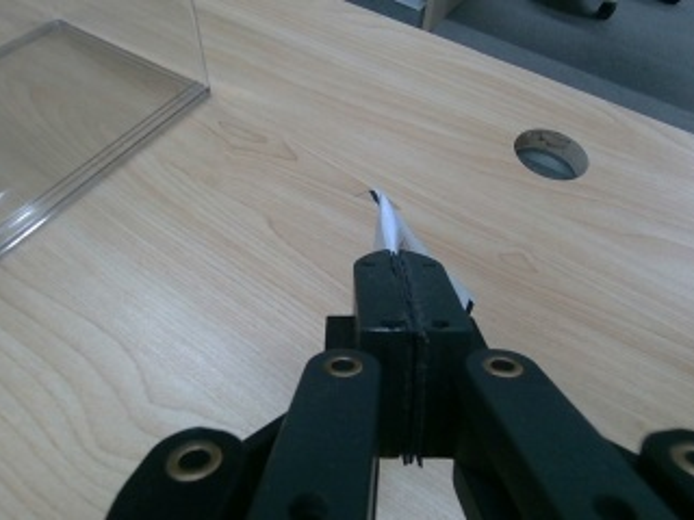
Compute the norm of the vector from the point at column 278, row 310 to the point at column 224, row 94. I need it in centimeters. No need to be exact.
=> about 18 cm
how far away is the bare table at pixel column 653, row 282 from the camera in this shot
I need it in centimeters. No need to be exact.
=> about 26 cm
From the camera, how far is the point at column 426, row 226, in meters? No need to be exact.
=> about 0.27 m
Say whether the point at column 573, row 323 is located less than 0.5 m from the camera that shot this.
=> yep
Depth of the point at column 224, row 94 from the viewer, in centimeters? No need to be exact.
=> about 33 cm
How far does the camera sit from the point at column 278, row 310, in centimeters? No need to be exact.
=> about 23 cm
